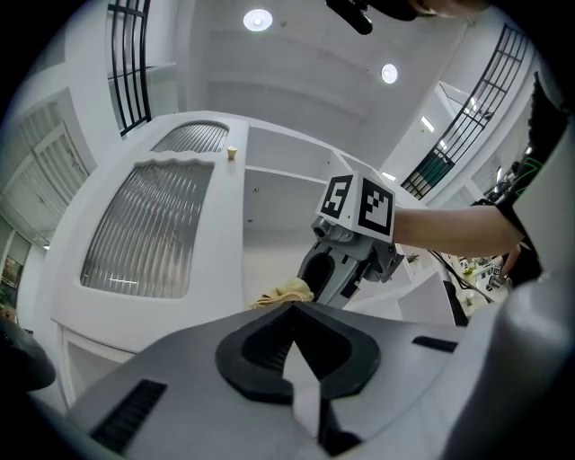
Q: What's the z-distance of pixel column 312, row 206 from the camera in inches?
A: 16.5
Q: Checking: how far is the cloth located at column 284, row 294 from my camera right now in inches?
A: 6.0
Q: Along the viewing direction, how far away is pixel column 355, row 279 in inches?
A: 5.6
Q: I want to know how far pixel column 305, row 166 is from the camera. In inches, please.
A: 24.5
